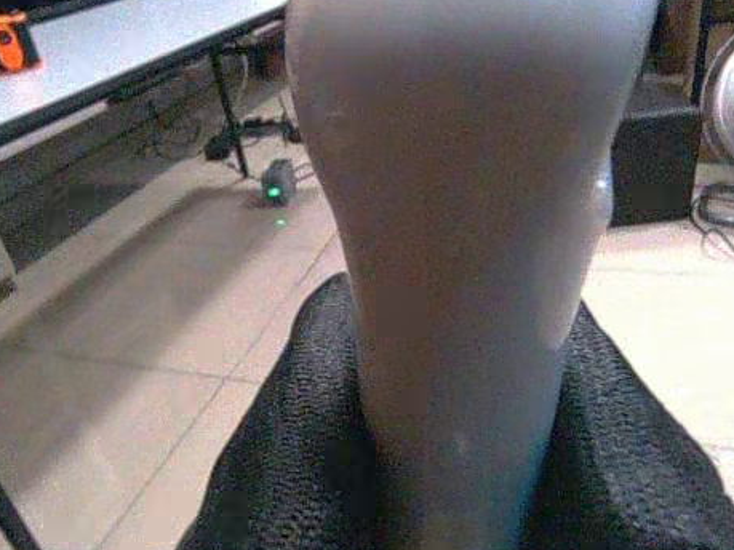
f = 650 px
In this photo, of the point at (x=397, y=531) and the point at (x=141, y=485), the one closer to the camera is the point at (x=397, y=531).
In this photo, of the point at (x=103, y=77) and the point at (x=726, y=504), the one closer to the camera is the point at (x=726, y=504).
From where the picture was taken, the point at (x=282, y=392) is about 0.068 meters away.
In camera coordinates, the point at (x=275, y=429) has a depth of 0.064 meters.
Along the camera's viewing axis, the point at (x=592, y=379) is 0.070 meters out.
